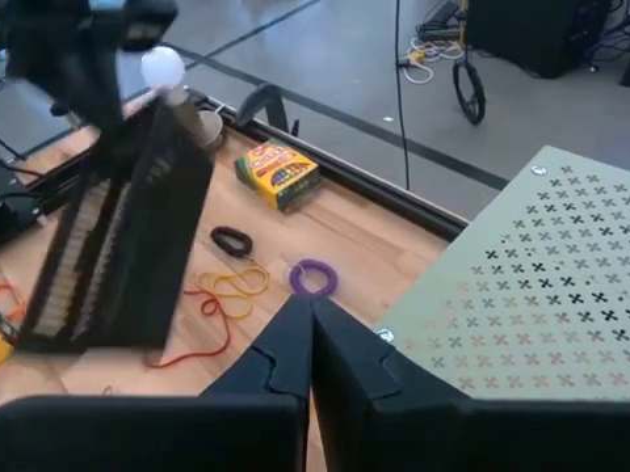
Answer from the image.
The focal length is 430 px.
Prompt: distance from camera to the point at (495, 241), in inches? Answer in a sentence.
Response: From the viewpoint of this photo, the point at (495, 241) is 10.7 in away.

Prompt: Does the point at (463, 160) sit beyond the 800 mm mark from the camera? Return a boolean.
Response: True

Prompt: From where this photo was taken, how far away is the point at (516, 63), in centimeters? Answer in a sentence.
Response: The distance between the lens and the point at (516, 63) is 225.8 cm.

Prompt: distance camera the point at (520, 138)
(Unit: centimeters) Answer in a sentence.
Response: Measured from the camera, the point at (520, 138) is 188.4 cm away.

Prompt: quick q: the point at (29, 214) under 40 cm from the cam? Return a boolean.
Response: False

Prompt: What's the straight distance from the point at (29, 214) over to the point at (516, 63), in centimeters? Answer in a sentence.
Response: Measured point to point, the point at (29, 214) and the point at (516, 63) are 237.0 cm apart.

